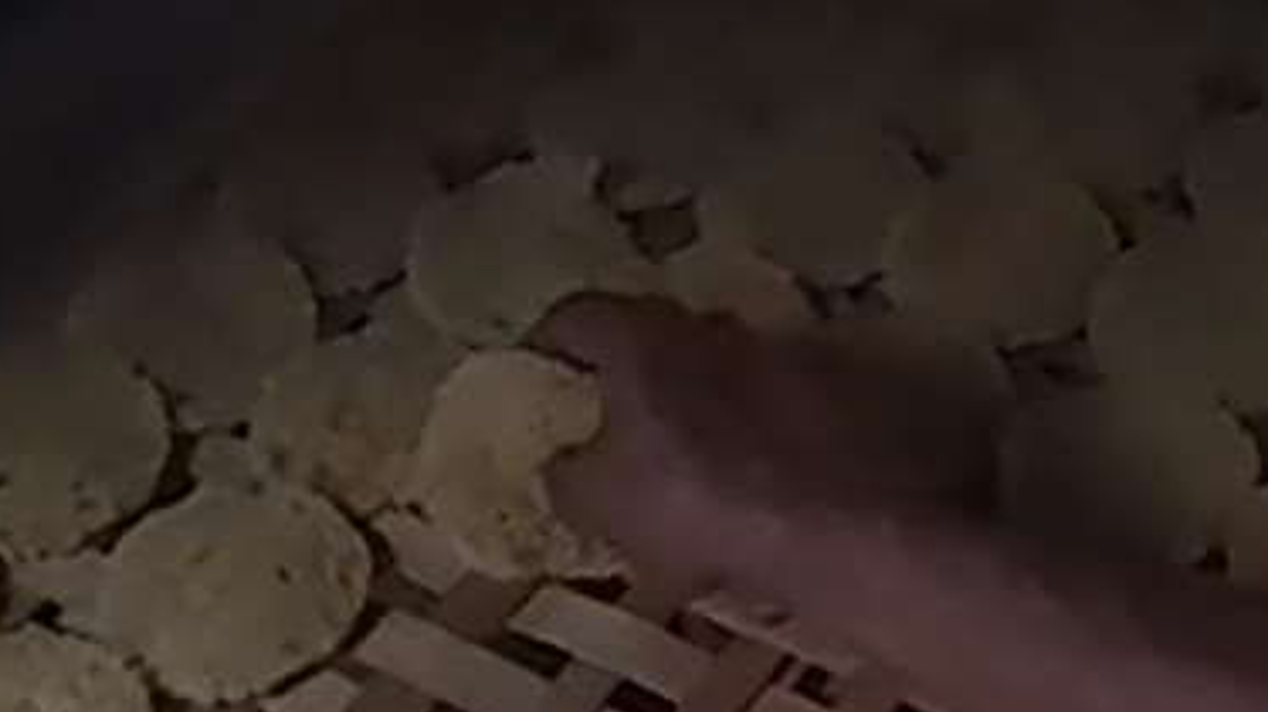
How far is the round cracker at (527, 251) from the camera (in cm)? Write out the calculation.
Opposite edges: (411, 299), (613, 213)
Actual size ≈ 7.6 cm
Size in the image = sqrt((613 - 411)^2 + (299 - 213)^2) = 220 px
Focal length ≈ 2240 px
Depth = focal length * actual size / size in the image = 2240 * 7.6 / 220 = 77.4 cm
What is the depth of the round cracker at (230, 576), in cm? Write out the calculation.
Opposite edges: (93, 588), (372, 588)
Actual size ≈ 8.6 cm
Size in the image = 372 - 93 = 279 px
Depth = focal length * actual size / size in the image = 2240 * 8.6 / 279 = 69.0 cm
